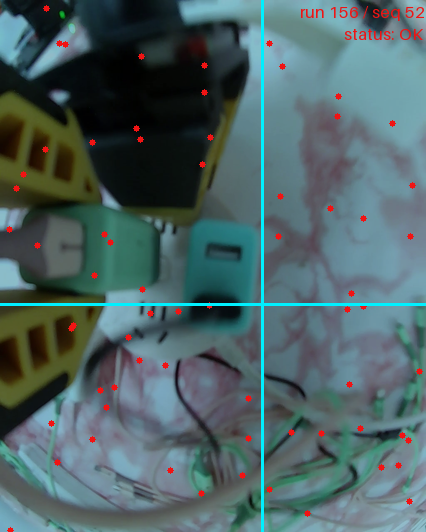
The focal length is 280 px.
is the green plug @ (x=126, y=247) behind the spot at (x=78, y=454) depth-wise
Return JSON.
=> {"value": false}
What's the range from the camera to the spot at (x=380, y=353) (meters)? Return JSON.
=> {"value_m": 0.156}
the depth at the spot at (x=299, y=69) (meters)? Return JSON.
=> {"value_m": 0.182}
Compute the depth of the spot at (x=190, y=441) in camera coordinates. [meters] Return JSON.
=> {"value_m": 0.162}
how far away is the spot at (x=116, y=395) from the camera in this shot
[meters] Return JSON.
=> {"value_m": 0.170}
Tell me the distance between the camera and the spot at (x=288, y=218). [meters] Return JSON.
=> {"value_m": 0.171}
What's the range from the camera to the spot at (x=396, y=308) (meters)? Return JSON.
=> {"value_m": 0.158}
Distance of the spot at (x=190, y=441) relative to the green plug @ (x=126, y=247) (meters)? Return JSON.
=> {"value_m": 0.162}
